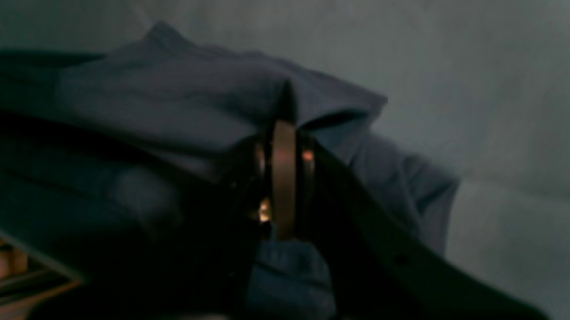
Input: The spot at [78, 49] and the spot at [406, 161]: which is further from the camera?
Output: spot at [78, 49]
Input: Based on this photo, what's the distance between the spot at [83, 48] and the spot at [493, 127]? (in centimeters)
Output: 34
Input: Is the spot at [83, 48] at a shallower depth than the spot at [517, 110]? True or false?
Output: false
Input: Please compute the straight-line distance between the spot at [410, 46] and the spot at [78, 49]. (in centimeters)
Output: 28
Input: Estimate depth: the spot at [493, 127]. (in centimeters)
Output: 17
